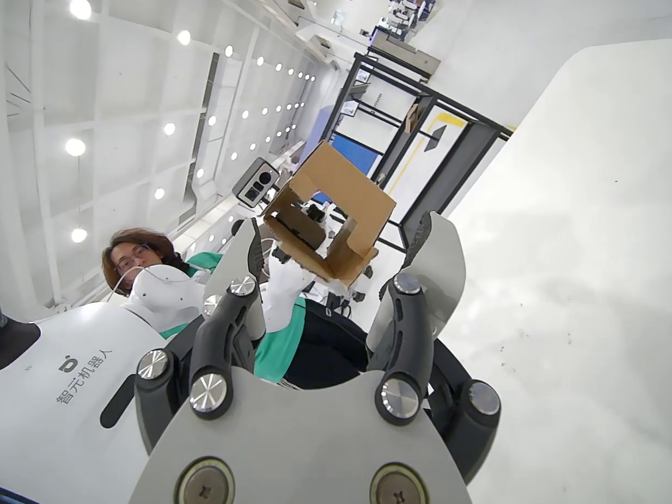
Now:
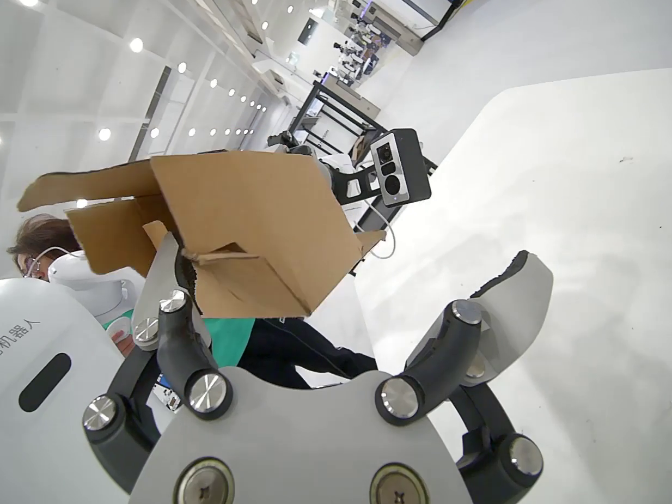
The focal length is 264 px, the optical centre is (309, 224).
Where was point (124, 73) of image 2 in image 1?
[179, 66]
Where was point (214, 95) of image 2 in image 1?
[262, 73]
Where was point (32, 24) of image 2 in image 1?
[91, 35]
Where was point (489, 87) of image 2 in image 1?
[571, 24]
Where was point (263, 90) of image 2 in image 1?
[310, 59]
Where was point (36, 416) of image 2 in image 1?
[114, 432]
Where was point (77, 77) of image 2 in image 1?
[140, 77]
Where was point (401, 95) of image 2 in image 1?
[461, 42]
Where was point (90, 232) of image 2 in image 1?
moved
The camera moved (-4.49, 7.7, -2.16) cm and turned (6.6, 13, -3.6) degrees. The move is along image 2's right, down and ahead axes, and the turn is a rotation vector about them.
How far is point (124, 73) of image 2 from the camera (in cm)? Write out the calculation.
Match in image 1: (179, 66)
Lens distortion: too large to triangulate
Depth ≈ 373.9 cm
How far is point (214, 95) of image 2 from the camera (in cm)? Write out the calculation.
Match in image 1: (262, 73)
Lens distortion: small
Corrected for the turn = (262, 73) rotated by (-6.6, -13, 3.6) degrees = (210, 99)
Parallax in x = 210 − 214 = -4 px, too small to triangulate
Depth ≈ 552.0 cm
